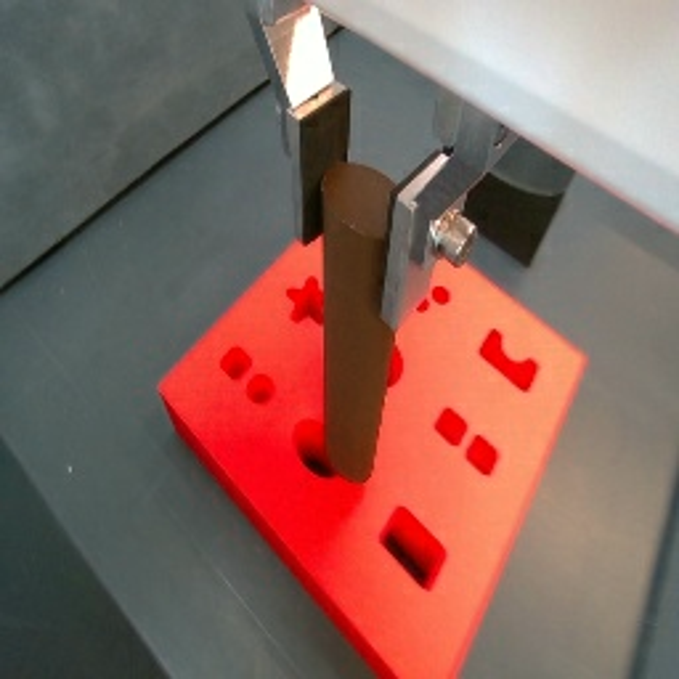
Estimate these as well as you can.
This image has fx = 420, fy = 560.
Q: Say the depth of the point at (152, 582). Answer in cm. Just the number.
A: 27.9
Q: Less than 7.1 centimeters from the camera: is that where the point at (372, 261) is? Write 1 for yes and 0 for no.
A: 0
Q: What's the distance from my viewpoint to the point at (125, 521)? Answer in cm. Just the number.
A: 29.5
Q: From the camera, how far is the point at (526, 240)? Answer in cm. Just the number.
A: 41.3
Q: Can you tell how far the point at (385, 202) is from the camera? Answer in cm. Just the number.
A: 14.0
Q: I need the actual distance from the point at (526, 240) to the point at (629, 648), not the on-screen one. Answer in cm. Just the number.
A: 26.8
